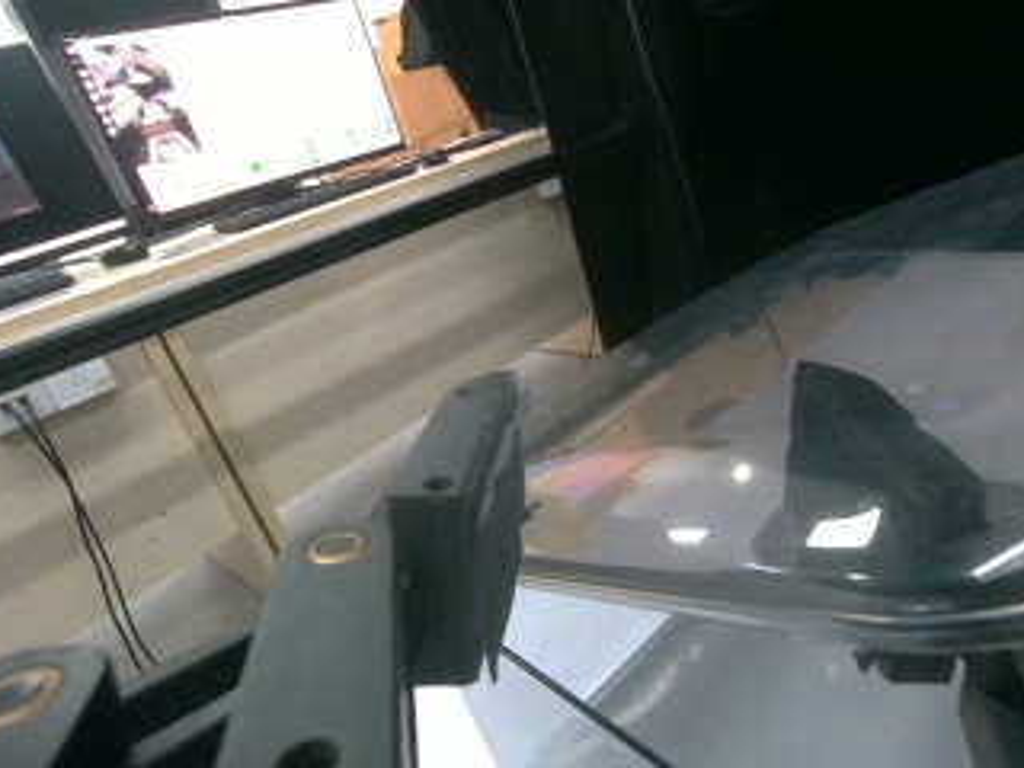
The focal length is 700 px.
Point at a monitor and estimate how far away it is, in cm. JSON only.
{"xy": [238, 104], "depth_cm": 144.7}
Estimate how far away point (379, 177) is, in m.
1.518
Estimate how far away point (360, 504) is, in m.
1.794
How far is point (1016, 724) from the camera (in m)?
0.064
